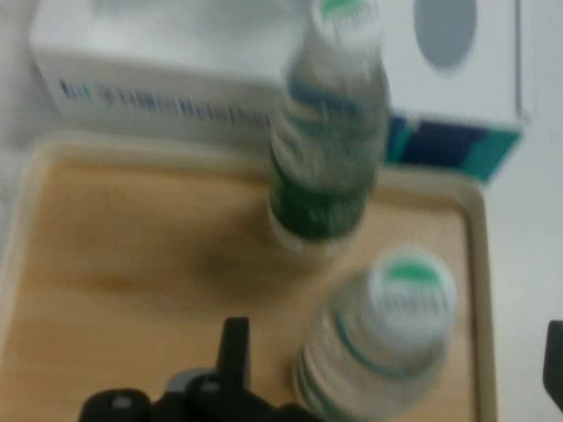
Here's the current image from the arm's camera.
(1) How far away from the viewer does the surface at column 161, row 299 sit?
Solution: 41.8 cm
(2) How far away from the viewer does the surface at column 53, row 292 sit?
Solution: 41.7 cm
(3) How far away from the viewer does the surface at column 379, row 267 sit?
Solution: 24.0 cm
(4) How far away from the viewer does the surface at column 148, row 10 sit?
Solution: 50.5 cm
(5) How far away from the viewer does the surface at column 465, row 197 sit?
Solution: 45.1 cm
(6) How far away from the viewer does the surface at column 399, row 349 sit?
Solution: 24.6 cm
